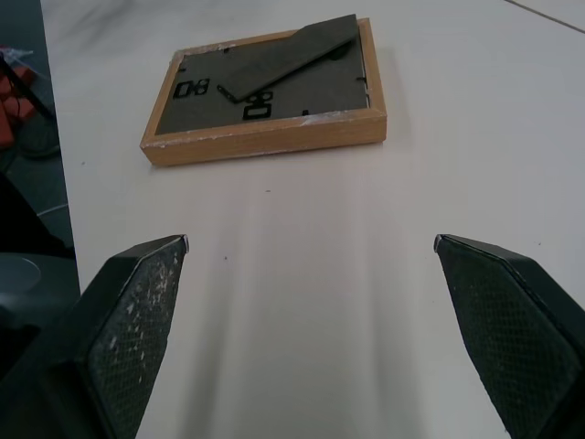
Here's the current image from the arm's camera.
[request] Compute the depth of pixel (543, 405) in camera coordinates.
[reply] 2.4 inches.
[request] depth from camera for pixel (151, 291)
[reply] 3.0 inches.
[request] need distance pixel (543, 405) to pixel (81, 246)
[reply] 9.4 inches.
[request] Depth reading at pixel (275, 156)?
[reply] 9.4 inches.
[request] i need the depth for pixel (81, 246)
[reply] 8.9 inches.
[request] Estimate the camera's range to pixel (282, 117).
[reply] 8.8 inches.
